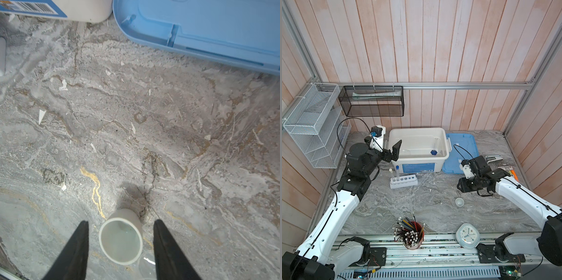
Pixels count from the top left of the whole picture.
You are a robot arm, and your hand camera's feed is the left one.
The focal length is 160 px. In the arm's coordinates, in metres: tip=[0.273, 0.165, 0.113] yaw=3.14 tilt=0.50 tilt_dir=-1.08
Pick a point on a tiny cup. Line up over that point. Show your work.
Tiny cup: at (120, 239)
Going straight down, the gripper lands at: (140, 179)
Error right in the picture ~ -0.021 m
Error up in the picture ~ -0.061 m
Picture right, in the arm's axes = (cos(yaw), sin(yaw)) = (cos(3.14), sin(3.14)) = (-1.000, 0.002)
Picture up, in the arm's axes = (-sin(yaw), cos(yaw)) = (-0.002, -1.000)
Move = error right * picture right + error up * picture up = -0.021 * (-1.000, 0.002) + (-0.061) * (-0.002, -1.000) = (0.021, 0.061) m
New position = tip + move = (0.273, 0.165) + (0.021, 0.061) = (0.294, 0.226) m
Length of the move = sqrt(0.021**2 + 0.061**2) = 0.065 m
Already lined up (within 0.02 m)? 0.065 >= 0.02, so no
